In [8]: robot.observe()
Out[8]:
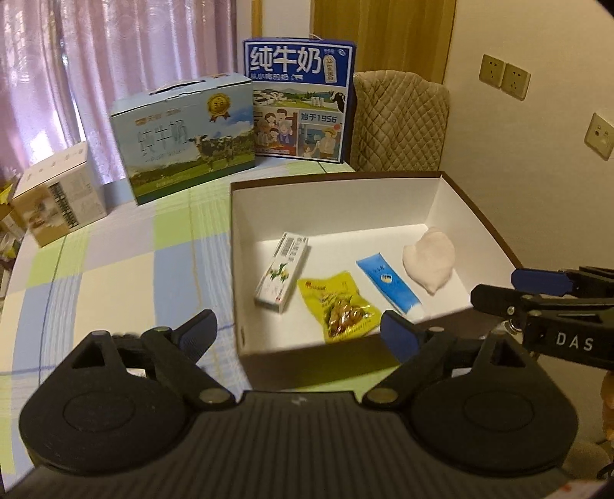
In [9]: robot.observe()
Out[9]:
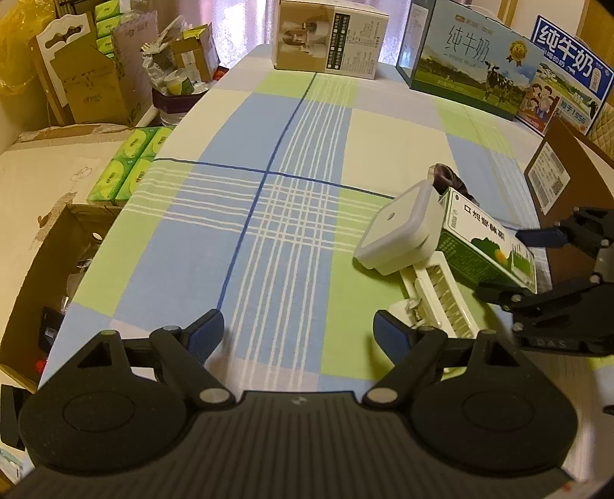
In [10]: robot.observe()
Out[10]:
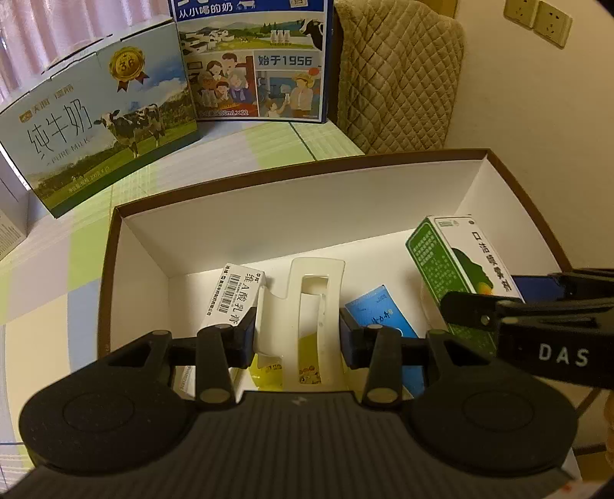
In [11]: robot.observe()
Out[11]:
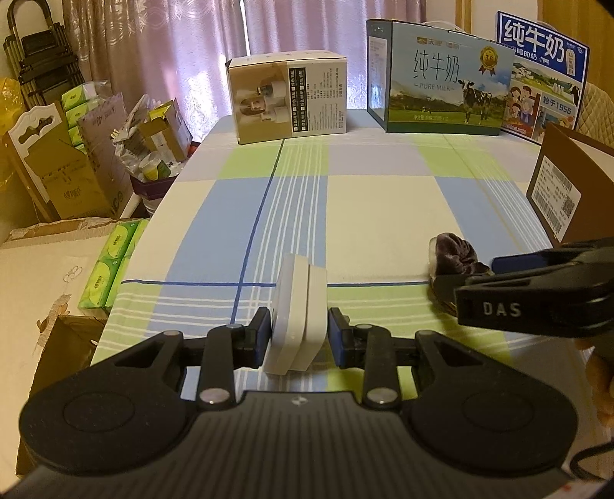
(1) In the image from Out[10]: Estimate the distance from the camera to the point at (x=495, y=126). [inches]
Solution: 22.7 in
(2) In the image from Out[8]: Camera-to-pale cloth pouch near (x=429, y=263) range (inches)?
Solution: 15.5 in
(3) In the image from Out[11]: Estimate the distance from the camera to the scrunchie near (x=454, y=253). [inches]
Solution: 7.7 in
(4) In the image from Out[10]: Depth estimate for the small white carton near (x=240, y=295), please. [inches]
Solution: 9.1 in
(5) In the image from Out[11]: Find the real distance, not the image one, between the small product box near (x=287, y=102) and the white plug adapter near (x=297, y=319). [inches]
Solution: 14.7 in
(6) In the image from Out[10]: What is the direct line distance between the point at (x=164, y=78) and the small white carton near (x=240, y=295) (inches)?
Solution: 11.7 in
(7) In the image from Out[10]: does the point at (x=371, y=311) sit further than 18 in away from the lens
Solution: no
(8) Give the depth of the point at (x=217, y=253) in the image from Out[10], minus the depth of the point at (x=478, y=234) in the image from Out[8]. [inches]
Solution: -3.8 in
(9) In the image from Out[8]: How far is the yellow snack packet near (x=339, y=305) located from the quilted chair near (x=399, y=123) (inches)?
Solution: 24.9 in
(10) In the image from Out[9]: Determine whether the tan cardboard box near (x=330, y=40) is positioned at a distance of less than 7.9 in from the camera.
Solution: no
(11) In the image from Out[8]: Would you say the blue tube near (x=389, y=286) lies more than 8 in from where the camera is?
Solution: yes
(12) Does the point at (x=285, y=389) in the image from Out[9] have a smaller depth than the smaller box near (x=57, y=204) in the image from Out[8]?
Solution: yes
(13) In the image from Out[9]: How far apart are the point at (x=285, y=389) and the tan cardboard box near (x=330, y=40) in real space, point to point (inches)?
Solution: 19.3 in
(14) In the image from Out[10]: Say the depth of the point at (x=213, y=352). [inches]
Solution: 3.2 in
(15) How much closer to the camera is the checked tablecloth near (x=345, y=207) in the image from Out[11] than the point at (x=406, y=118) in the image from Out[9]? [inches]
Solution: 2.6 in
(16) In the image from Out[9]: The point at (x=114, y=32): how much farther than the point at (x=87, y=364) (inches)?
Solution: 20.3 in
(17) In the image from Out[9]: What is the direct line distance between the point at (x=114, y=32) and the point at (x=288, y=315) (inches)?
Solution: 40.0 in
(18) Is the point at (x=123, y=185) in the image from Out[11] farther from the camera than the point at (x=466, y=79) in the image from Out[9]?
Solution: yes
